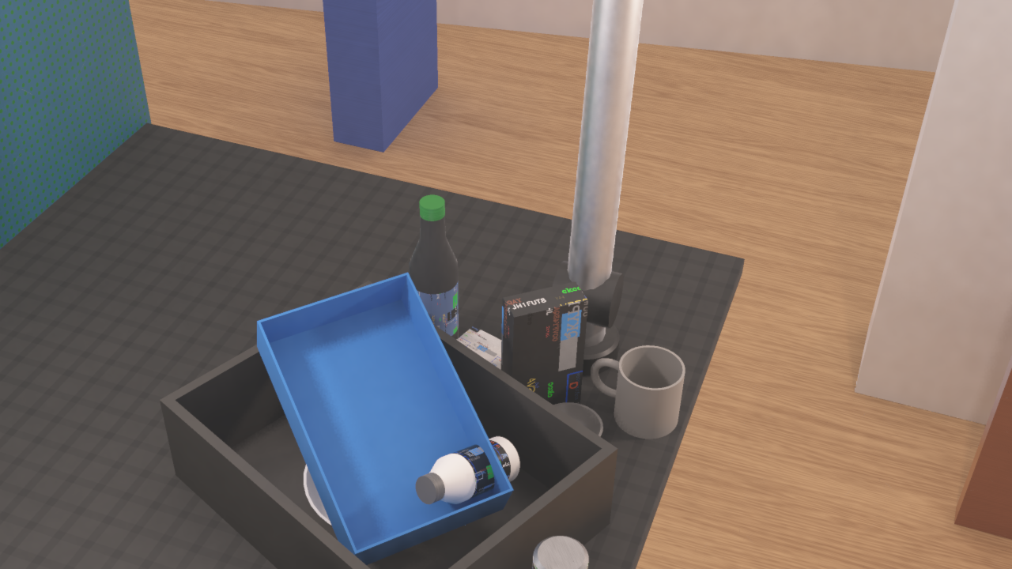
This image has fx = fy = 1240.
- point (647, 566) rearward offset from the mug seen at (642, 402): 1.05 meters
- the bin seen at (375, 414) camera distance: 1.35 meters
- proximity winner point (256, 466) vs point (387, 153): point (256, 466)
- farthest of the bottle seen at (436, 267) and point (393, 543): the bottle seen at (436, 267)
- nearer to lens (point (984, 35) / point (364, 441)): point (364, 441)
- point (303, 423) distance to camera: 1.27 meters
- 3D distance between the bin seen at (375, 414) and the mug seen at (642, 402): 0.32 meters
